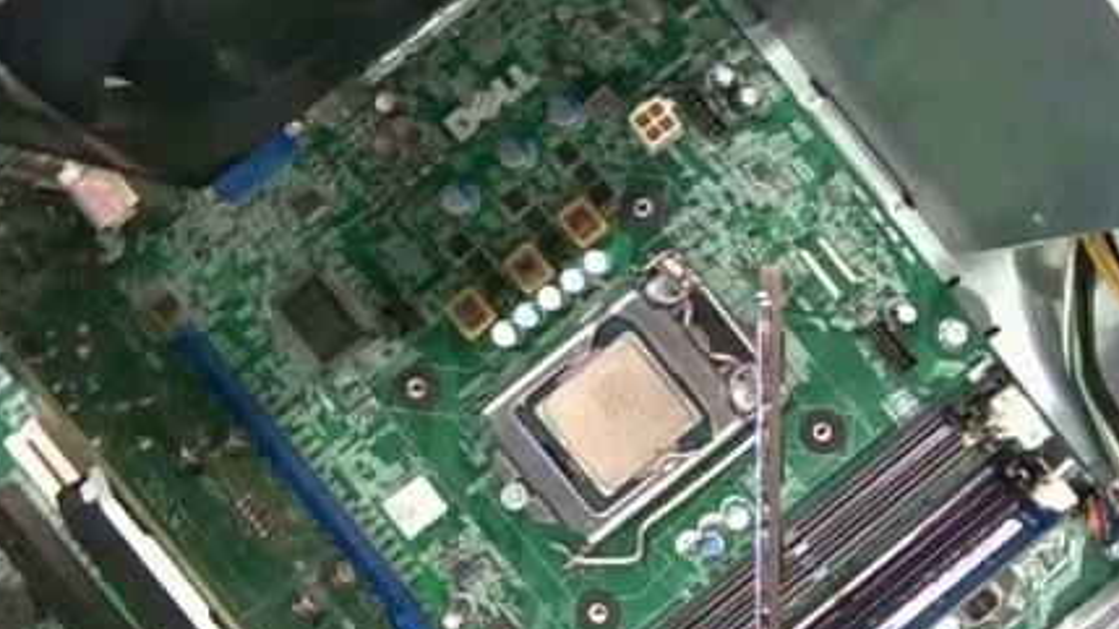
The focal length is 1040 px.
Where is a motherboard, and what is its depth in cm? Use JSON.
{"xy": [340, 458], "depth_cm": 26.8}
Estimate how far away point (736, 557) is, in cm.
27.1
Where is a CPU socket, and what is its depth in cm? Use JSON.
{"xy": [632, 413], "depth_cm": 26.3}
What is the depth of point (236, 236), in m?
0.267
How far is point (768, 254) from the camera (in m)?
0.272
